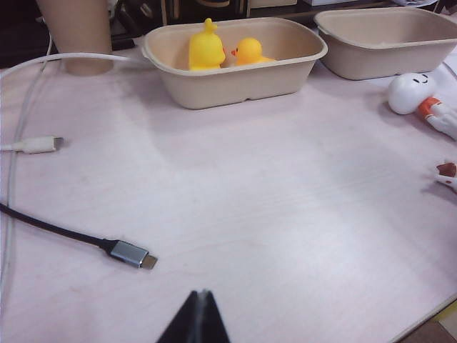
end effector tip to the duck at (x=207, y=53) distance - 29 centimeters
